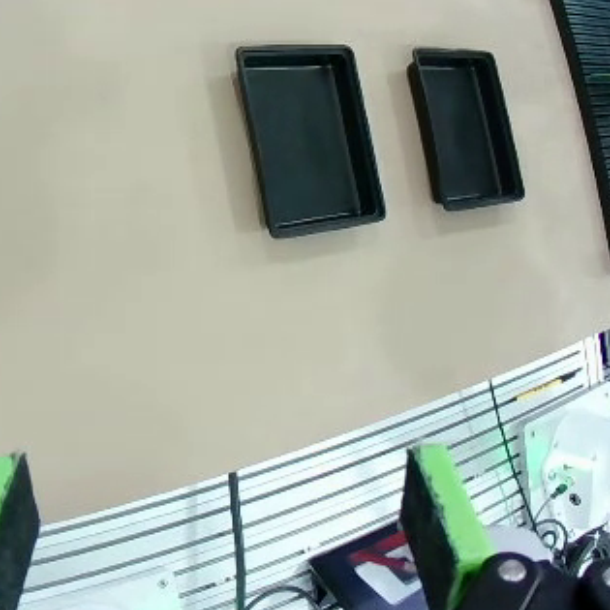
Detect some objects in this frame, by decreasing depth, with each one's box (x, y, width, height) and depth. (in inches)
black rectangular tray: [409, 48, 116, 163]; 31.8 in
black rectangular tray: [236, 46, 149, 192]; 27.9 in

